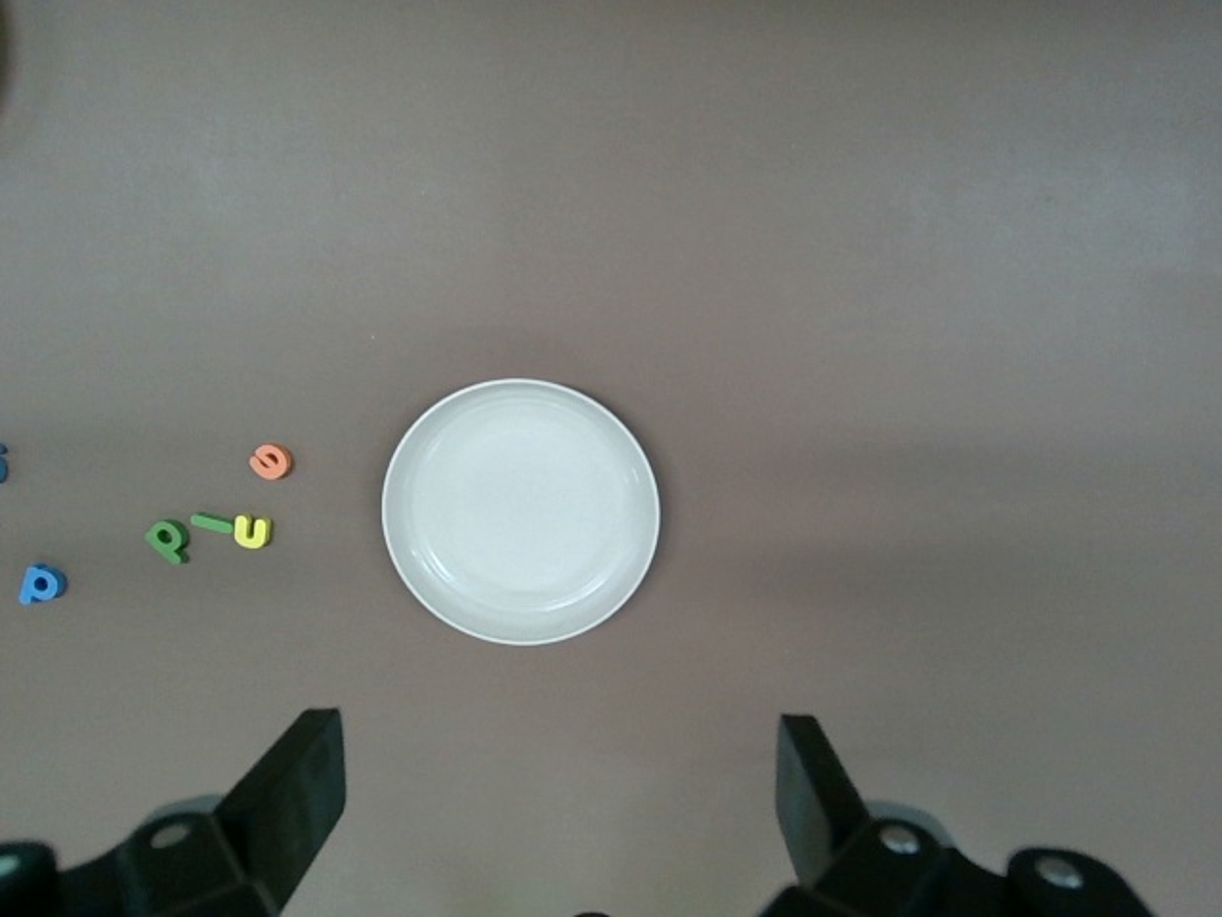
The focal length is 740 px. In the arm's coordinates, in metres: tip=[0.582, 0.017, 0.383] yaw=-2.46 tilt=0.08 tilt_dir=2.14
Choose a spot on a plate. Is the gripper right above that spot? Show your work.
Plate: at (520, 495)
Where the gripper would land: (599, 442)
Error right in the image ≈ -0.060 m
Error up in the image ≈ -0.040 m
Image right, in the arm's axes = (cos(yaw), sin(yaw)) = (cos(-2.46), sin(-2.46)) = (-0.777, -0.630)
Image up, in the arm's axes = (-sin(yaw), cos(yaw)) = (0.630, -0.777)
Move = error right × image right + error up × image up = -0.060 × (-0.777, -0.630) + (-0.040) × (0.630, -0.777) = (0.021, 0.069) m
Goal = tip + move = (0.582, 0.017) + (0.021, 0.069) = (0.603, 0.086) m
Distance to move = √(0.021² + 0.069²) = 0.072 m
Lined up (within 0.02 m)? 0.072 ≥ 0.02, so no
